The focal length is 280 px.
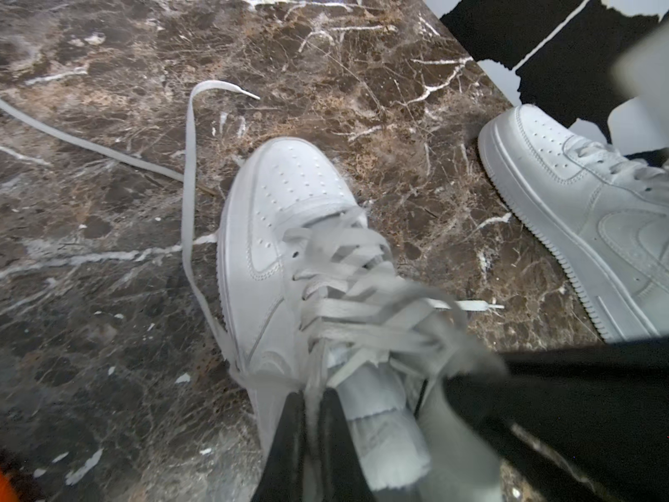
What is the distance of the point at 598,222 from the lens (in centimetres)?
27.9

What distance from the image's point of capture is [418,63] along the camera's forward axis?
1.236ft

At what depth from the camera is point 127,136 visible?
20.4 cm

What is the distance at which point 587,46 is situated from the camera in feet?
1.310

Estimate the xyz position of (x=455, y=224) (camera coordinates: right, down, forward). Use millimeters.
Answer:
(119, -26, 296)

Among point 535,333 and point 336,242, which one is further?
point 535,333

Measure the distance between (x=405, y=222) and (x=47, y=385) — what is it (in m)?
0.278

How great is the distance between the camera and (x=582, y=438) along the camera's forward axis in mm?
75

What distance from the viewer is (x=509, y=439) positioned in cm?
10.6

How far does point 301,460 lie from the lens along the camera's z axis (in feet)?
0.229

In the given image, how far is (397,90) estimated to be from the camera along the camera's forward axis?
341mm

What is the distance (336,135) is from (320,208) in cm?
14.7

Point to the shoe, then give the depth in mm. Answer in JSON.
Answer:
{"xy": [284, 204], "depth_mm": 164}

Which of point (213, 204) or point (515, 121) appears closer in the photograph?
point (213, 204)

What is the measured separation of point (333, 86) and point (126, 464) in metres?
0.339

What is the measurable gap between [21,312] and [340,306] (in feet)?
0.618

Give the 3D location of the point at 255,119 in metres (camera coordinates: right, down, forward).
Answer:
(-0.075, -0.115, 0.253)

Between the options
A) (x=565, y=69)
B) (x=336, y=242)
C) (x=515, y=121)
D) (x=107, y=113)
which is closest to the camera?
(x=336, y=242)
